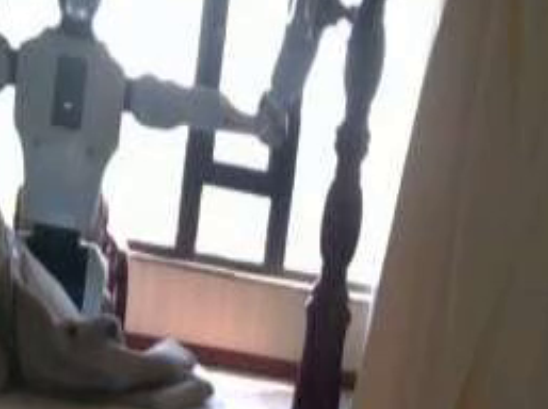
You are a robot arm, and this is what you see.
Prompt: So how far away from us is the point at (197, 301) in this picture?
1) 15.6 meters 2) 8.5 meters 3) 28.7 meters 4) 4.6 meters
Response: 4)

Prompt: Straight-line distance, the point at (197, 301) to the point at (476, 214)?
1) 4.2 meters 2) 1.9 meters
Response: 1)

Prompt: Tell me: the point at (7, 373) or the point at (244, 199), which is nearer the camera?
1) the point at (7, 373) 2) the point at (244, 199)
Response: 1)

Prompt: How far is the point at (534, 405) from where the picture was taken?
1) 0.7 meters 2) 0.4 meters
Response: 2)

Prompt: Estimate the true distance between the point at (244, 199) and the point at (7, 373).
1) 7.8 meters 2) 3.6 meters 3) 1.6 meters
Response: 2)

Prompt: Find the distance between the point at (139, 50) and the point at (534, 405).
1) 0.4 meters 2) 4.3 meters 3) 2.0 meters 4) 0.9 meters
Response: 2)

